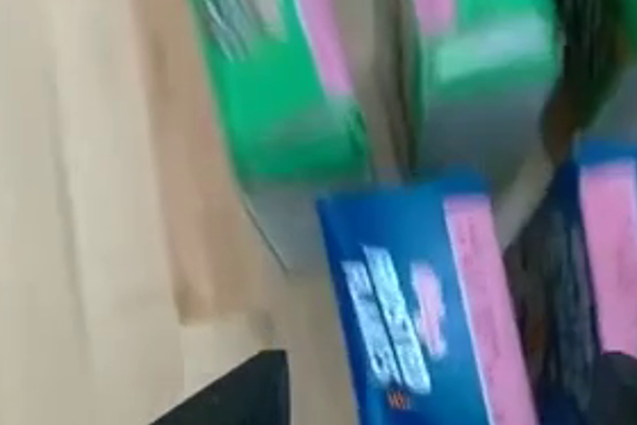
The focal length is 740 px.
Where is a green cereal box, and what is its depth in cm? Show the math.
Position in the image: (287, 107)
Opposite edges: (216, 102), (346, 68)
Size in pixels = sqrt((346 - 216)**2 + (102 - 68)**2) = 134 px
Physical size ~ 3.3 cm
Depth = focal length * physical size / size in pixels = 740 * 3.3 / 134 = 18.2 cm
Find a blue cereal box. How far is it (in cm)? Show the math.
Position in the image: (440, 376)
Opposite edges: (348, 354), (514, 325)
Size in pixels = sqrt((514 - 348)**2 + (354 - 325)**2) = 169 px
Physical size ~ 4.0 cm
Depth = focal length * physical size / size in pixels = 740 * 4.0 / 169 = 17.5 cm
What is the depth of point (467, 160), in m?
0.246
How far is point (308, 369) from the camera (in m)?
0.285
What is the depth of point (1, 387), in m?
0.329
